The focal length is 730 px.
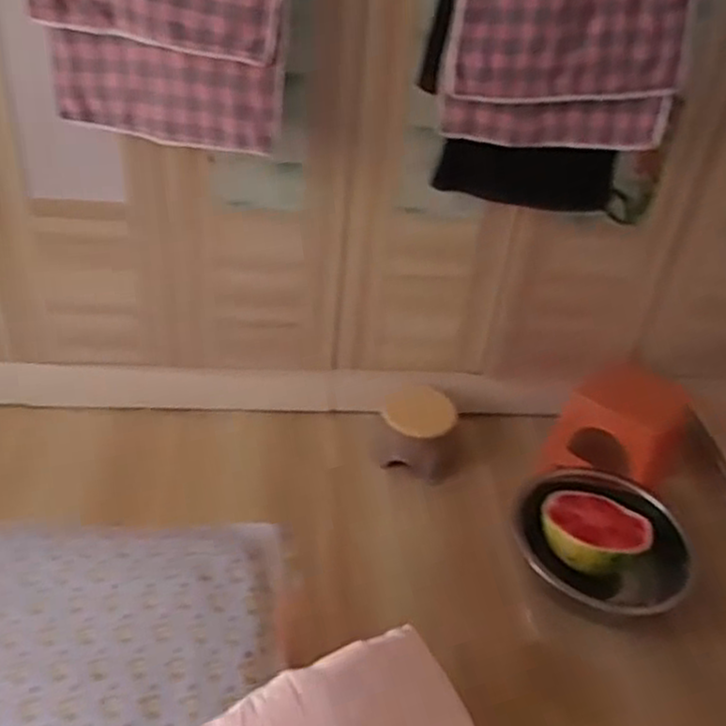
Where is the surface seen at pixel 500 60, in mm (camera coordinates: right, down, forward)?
(282, -622, 1496)

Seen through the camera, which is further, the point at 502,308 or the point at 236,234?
the point at 502,308

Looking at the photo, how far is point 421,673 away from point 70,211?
153.2cm

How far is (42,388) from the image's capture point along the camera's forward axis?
2096 millimetres

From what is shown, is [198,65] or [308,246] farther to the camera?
[308,246]

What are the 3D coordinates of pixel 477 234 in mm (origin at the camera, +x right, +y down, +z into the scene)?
(302, -337, 1929)

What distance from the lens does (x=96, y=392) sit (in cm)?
211.8

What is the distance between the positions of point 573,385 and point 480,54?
0.93m

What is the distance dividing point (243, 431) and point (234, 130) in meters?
0.91

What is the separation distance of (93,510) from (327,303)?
2.650 feet

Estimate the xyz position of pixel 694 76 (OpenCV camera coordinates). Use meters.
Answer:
(0.769, -0.665, 1.696)

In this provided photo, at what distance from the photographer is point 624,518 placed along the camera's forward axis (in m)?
1.84

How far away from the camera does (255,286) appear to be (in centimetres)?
190.5

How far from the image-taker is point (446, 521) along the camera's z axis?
6.457 ft

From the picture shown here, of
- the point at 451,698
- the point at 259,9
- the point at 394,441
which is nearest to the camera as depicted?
the point at 451,698

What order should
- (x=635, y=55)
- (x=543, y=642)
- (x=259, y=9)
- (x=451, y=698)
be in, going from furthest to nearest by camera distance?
1. (x=543, y=642)
2. (x=635, y=55)
3. (x=259, y=9)
4. (x=451, y=698)

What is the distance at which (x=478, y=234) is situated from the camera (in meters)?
1.93

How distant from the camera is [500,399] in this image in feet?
6.81

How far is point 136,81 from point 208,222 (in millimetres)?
384

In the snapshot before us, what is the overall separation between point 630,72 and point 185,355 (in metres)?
1.28

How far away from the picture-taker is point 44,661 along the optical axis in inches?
33.09

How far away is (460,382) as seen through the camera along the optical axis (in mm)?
2100

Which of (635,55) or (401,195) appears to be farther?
(401,195)
